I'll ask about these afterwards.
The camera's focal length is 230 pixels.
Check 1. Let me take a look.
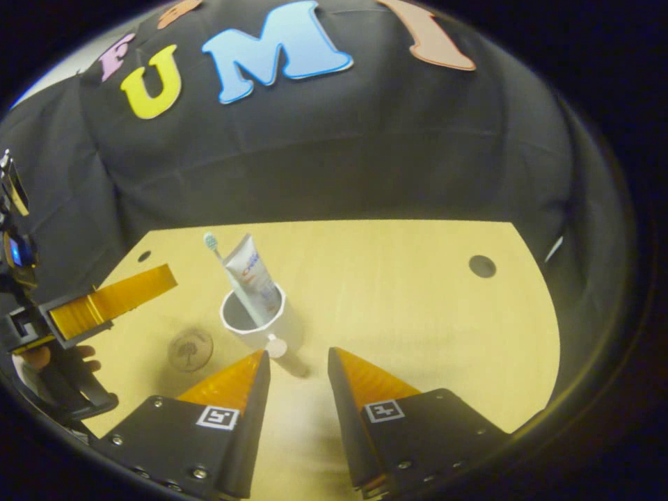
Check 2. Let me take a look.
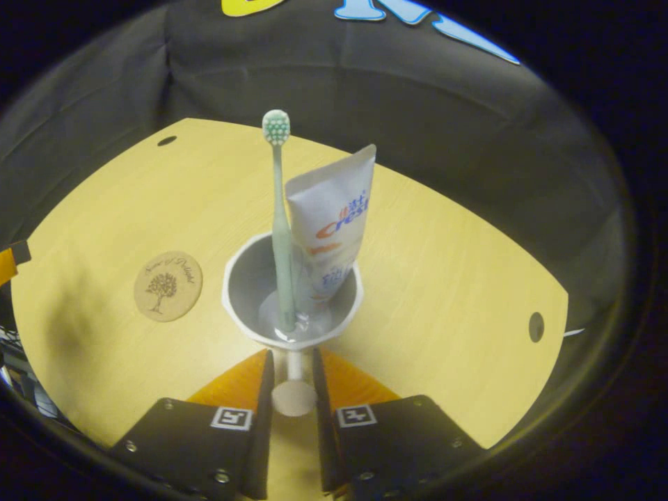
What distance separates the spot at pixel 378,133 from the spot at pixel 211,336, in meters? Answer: 0.483 meters
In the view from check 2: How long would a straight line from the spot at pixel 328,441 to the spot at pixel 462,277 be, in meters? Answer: 0.250 meters
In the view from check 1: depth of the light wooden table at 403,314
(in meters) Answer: 0.295 meters
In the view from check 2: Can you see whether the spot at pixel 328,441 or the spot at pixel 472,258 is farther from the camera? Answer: The spot at pixel 472,258
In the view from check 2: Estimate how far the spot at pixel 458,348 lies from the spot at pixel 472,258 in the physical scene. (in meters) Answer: 0.134 meters
